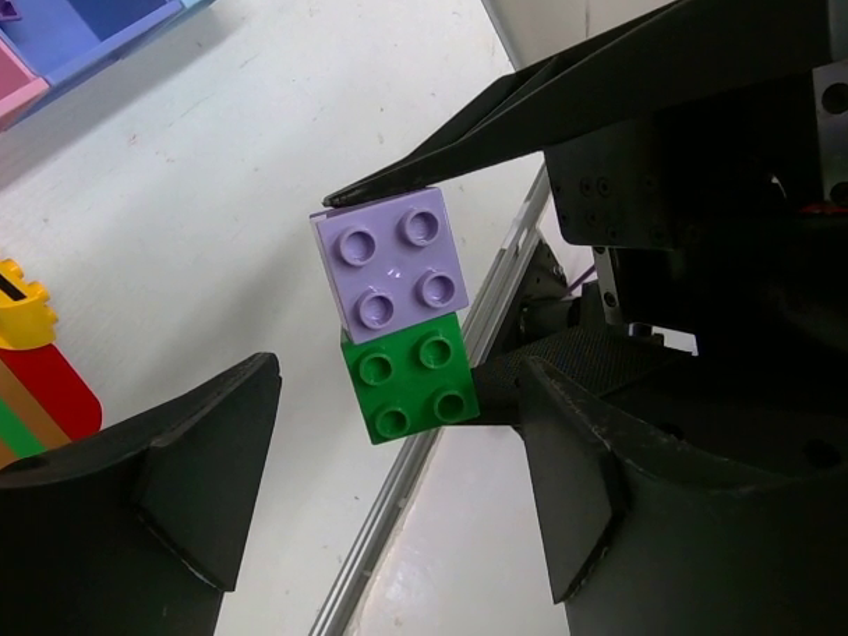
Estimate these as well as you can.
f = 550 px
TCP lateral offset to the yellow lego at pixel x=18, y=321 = left 15.4cm
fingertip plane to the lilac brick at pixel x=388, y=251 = 1.5cm
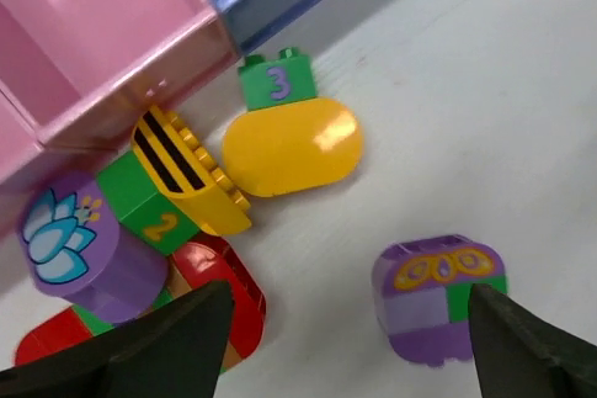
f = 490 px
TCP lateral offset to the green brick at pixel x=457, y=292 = right 5.0cm
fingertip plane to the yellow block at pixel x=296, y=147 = 8.7cm
